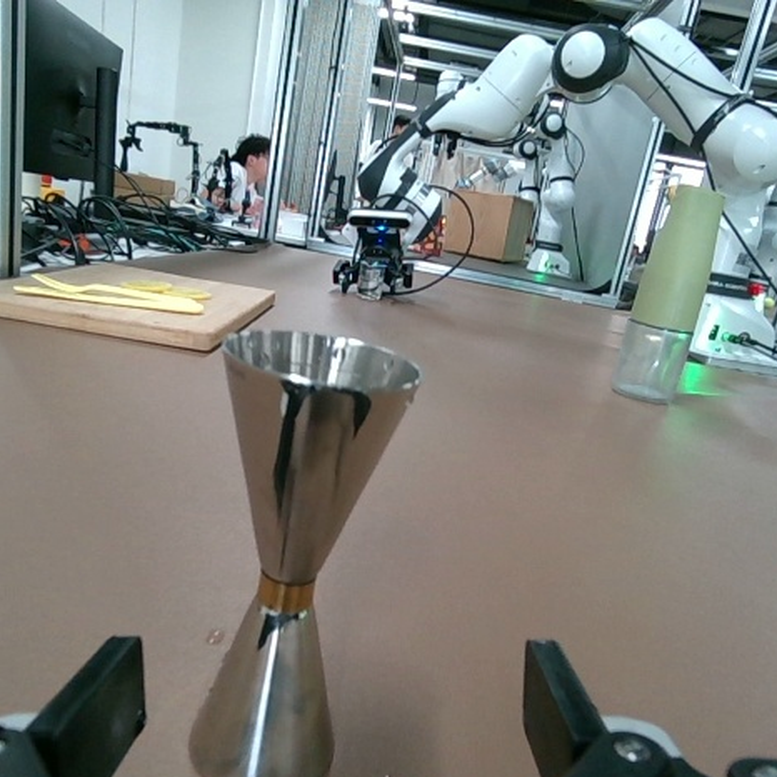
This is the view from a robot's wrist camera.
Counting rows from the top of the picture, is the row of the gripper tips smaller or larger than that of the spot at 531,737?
smaller
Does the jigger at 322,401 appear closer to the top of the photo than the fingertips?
yes
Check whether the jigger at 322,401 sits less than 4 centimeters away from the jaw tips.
no
